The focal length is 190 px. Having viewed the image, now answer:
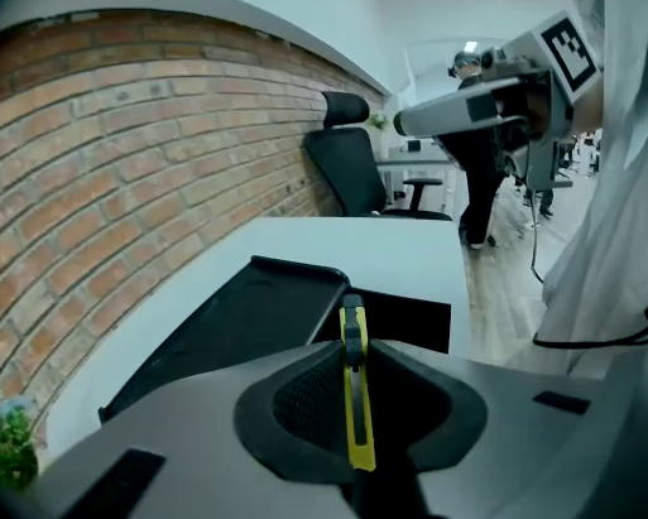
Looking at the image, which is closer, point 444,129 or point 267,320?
point 444,129

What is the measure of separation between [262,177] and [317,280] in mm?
610

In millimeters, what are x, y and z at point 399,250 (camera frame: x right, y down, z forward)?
(134, -15, 321)

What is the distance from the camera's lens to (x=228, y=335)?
0.539ft

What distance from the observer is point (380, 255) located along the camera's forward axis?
1.063 ft

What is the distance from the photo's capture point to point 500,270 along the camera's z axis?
993mm

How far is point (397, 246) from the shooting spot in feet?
1.089

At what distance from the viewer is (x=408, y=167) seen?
1.047 meters

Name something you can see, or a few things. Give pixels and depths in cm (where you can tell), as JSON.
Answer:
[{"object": "lid", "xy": [234, 327], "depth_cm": 16.9}, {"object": "knife", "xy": [355, 385]}]

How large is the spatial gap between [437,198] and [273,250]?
2.476 meters

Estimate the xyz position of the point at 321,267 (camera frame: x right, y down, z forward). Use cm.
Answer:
(-0.3, 0.8, 19.3)

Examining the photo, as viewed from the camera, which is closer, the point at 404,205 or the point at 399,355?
the point at 399,355

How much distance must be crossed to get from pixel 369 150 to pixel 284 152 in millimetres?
590

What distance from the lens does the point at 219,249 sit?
0.516 meters

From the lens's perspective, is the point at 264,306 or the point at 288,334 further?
the point at 264,306

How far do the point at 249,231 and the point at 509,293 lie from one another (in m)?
1.407

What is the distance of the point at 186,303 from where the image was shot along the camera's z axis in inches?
13.69

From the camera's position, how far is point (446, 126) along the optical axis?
0.103 m
